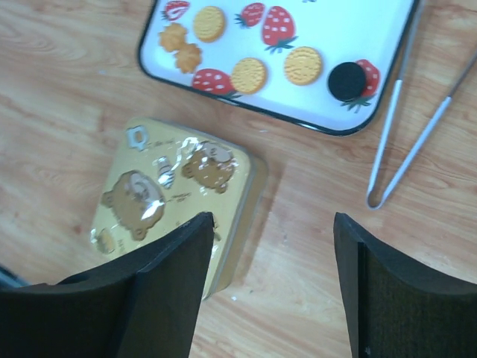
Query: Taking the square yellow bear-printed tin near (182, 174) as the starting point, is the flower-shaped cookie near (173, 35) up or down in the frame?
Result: up
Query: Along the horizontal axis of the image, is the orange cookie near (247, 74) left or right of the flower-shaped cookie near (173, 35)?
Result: right
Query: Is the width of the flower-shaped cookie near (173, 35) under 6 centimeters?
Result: Yes
